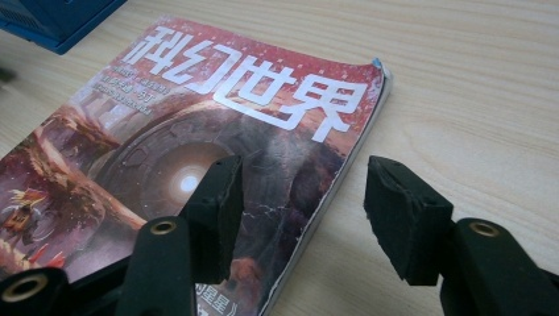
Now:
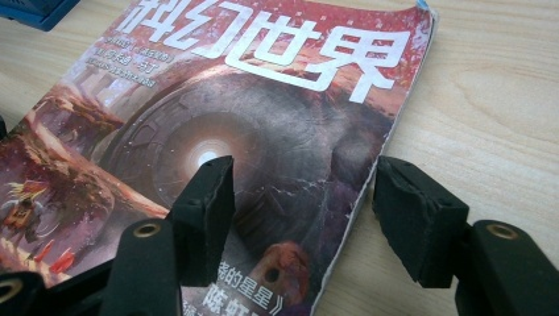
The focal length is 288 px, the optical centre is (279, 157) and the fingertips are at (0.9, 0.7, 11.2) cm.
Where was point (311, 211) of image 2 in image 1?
[269, 232]
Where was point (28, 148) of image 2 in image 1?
[33, 160]
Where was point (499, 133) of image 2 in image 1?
[433, 177]
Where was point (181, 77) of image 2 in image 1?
[174, 108]
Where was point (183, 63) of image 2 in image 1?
[177, 96]
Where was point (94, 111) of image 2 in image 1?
[95, 131]
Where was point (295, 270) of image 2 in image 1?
[250, 282]
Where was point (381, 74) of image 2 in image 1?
[340, 119]
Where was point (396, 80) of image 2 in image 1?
[351, 125]
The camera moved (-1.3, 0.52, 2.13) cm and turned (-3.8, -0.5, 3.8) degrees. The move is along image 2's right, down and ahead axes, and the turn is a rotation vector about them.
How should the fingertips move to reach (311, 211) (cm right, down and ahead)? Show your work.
Match in image 1: (269, 232)
Lens distortion: small
With the camera's turn undone = (269, 232) rotated by (3.8, 0.5, -3.8) degrees = (276, 212)
Parallax in x = 276 − 311 = -35 px
Pixels from centre = 276 − 279 = -3 px
Depth = (focal length × move right − pixels from centre × move ahead) ÷ parallax = (288 × (-1.3) − (-3) × 2.13) ÷ (-35) = (-374.4 − (-6.39)) ÷ (-35) = -368.01 ÷ (-35) = 10.5 cm
Right of the camera = (x − centre x) × depth ÷ focal length = (311 − 279) × 10.5 ÷ 288 = 1.2 cm
Down from the camera = (y − centre y) × depth ÷ focal length = (211 − 157) × 10.5 ÷ 288 = 2.0 cm
Offset = (right, down, depth) − fingertips = (1.2, 2.0, 10.5) − (0.9, 0.7, 11.2) = (0.3, 1.3, -0.7) cm
Would the fingertips close on that exact spot? maybe
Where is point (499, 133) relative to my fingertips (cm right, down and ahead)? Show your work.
Match in image 1: (433, 177)
Lens distortion: small
With the camera's turn undone = (433, 177) rotated by (3.8, 0.5, -3.8) degrees = (436, 148)
Parallax in x = 436 − 499 = -63 px
Pixels from centre = 436 − 279 = 157 px
Depth = (focal length × move right − pixels from centre × move ahead) ÷ parallax = (288 × (-1.3) − 157 × 2.13) ÷ (-63) = (-374.4 − 334.41) ÷ (-63) = -708.81 ÷ (-63) = 11.3 cm
Right of the camera = (x − centre x) × depth ÷ focal length = (499 − 279) × 11.3 ÷ 288 = 8.6 cm
Down from the camera = (y − centre y) × depth ÷ focal length = (133 − 157) × 11.3 ÷ 288 = -0.9 cm
Offset = (right, down, depth) − fingertips = (8.6, -0.9, 11.3) − (0.9, 0.7, 11.2) = (7.7, -1.6, 0.1) cm
Would the fingertips close on that exact spot? no
